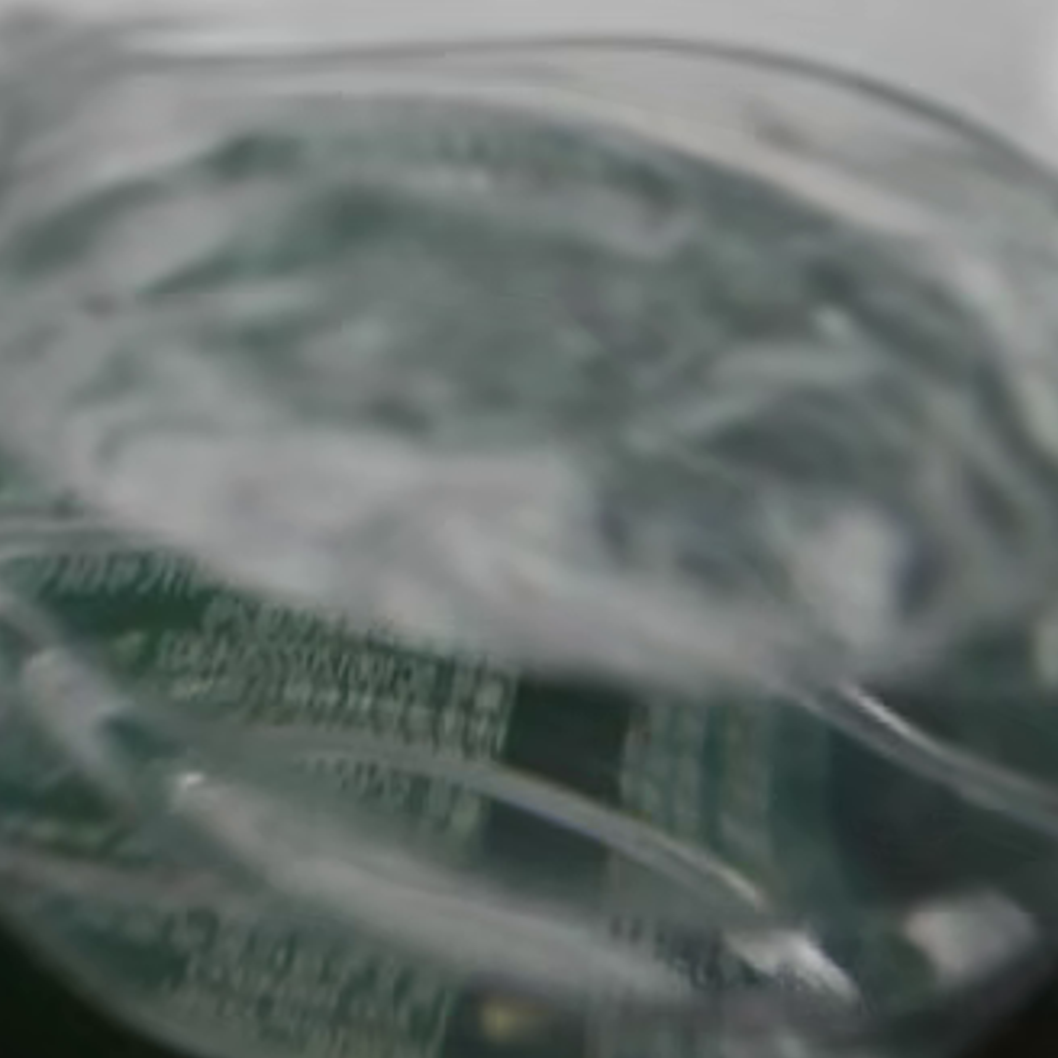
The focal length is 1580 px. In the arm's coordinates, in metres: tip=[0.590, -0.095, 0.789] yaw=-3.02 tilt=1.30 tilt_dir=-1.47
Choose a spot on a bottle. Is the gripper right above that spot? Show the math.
Bottle: at (595, 375)
Spot straight below the gripper: (343, 1051)
Gap right in the picture ~ 0.036 m
Gap up in the picture ~ 0.105 m
Picture right, in the arm's axes = (cos(yaw), sin(yaw)) = (cos(-3.02), sin(-3.02)) = (-0.993, -0.121)
Picture up, in the arm's axes = (-sin(yaw), cos(yaw)) = (0.121, -0.993)
Move = gap right * picture right + gap up * picture up = 0.036 * (-0.993, -0.121) + 0.105 * (0.121, -0.993) = (-0.023, -0.109) m
Goal = tip + move = (0.590, -0.095) + (-0.023, -0.109) = (0.567, -0.204) m
Length of the move = sqrt((-0.023)**2 + (-0.109)**2) = 0.111 m
Lined up (within 0.02 m)? 0.111 >= 0.02, so no
